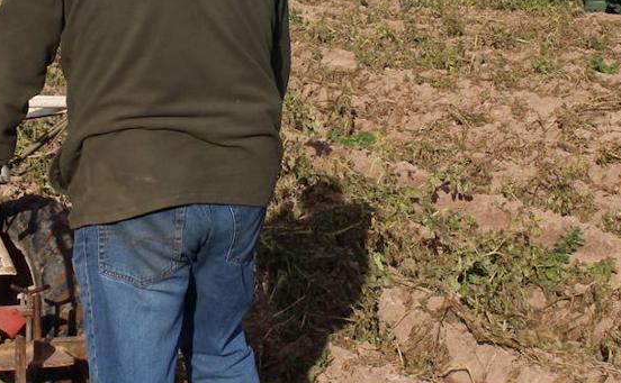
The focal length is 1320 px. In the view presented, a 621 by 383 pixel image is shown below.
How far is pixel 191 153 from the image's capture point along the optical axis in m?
3.28

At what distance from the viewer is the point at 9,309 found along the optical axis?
4.29m

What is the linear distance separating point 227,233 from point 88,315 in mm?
449

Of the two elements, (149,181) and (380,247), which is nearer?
(149,181)

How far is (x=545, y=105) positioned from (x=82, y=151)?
6.79 m

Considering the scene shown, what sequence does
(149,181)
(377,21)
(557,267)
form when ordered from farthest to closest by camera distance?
(377,21)
(557,267)
(149,181)

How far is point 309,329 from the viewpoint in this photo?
5805mm

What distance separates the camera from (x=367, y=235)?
263 inches

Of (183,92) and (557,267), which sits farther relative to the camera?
(557,267)

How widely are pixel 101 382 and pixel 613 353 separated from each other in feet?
9.28

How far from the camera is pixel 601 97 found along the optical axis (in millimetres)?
9778

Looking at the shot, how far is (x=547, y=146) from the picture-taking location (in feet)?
28.3

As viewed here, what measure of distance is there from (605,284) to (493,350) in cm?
89

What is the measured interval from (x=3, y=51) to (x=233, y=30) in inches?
23.0

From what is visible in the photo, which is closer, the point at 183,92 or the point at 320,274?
the point at 183,92

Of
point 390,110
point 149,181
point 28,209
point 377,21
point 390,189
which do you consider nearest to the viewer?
point 149,181

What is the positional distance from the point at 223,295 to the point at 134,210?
41cm

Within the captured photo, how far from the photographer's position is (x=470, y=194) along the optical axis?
7.47 m

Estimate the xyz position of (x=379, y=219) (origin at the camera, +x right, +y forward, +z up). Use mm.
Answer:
(359, 6891, -145)

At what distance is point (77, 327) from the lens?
14.7 feet

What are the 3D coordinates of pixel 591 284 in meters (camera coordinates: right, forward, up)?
(1.31, 6.22, -0.43)

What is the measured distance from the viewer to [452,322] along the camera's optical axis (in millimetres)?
5812

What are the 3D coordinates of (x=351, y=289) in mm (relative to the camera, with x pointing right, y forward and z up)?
(189, 6145, -452)
